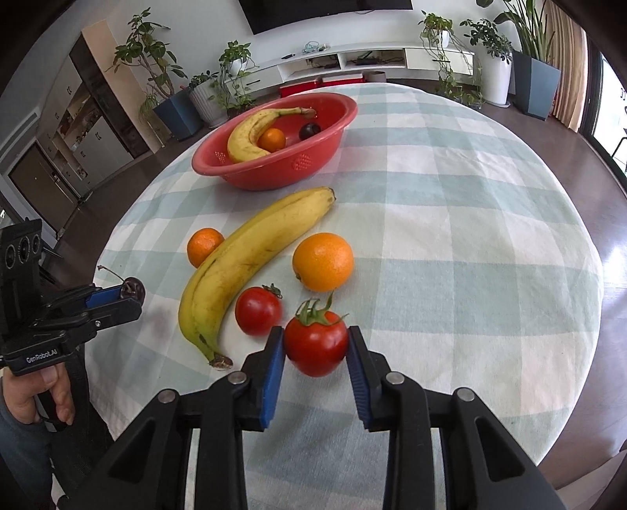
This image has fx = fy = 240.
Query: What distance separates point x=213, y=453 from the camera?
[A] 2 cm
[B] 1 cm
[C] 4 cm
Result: C
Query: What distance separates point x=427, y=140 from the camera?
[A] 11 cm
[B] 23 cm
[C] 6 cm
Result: B
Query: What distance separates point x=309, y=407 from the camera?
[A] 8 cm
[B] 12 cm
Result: B
